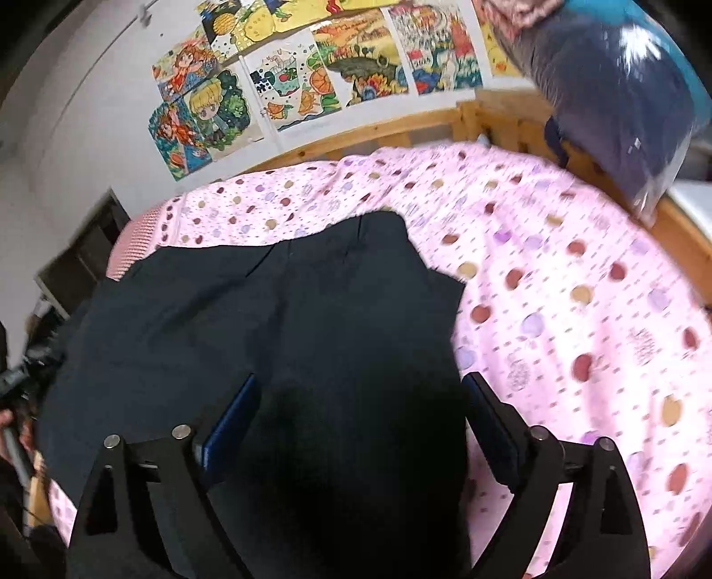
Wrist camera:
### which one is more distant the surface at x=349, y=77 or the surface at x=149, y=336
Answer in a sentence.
Of the surface at x=349, y=77 and the surface at x=149, y=336, the camera is farther from the surface at x=349, y=77.

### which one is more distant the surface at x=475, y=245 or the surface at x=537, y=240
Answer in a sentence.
Of the surface at x=475, y=245 and the surface at x=537, y=240, the camera is farther from the surface at x=475, y=245.

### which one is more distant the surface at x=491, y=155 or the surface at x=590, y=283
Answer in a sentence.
Of the surface at x=491, y=155 and the surface at x=590, y=283, the camera is farther from the surface at x=491, y=155.

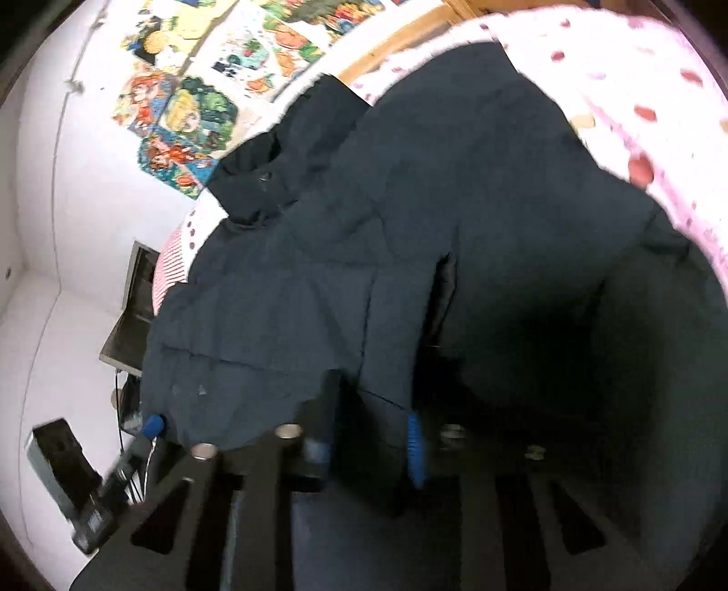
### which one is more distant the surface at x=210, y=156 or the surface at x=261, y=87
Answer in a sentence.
Of the surface at x=210, y=156 and the surface at x=261, y=87, the camera is farther from the surface at x=210, y=156.

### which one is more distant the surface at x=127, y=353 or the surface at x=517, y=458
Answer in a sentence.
Of the surface at x=127, y=353 and the surface at x=517, y=458, the camera is farther from the surface at x=127, y=353.

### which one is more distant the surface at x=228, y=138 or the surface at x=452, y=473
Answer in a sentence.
Of the surface at x=228, y=138 and the surface at x=452, y=473, the camera is farther from the surface at x=228, y=138.

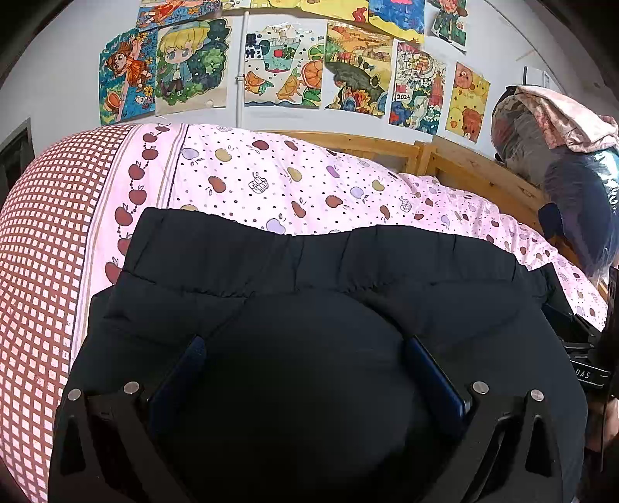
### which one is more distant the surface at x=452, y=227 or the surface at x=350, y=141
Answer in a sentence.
Of the surface at x=452, y=227 and the surface at x=350, y=141, the camera is farther from the surface at x=350, y=141.

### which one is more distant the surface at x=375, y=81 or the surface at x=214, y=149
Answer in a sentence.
Of the surface at x=375, y=81 and the surface at x=214, y=149, the camera is farther from the surface at x=375, y=81.

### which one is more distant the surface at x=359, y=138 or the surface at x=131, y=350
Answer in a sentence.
Of the surface at x=359, y=138 and the surface at x=131, y=350, the camera is farther from the surface at x=359, y=138.

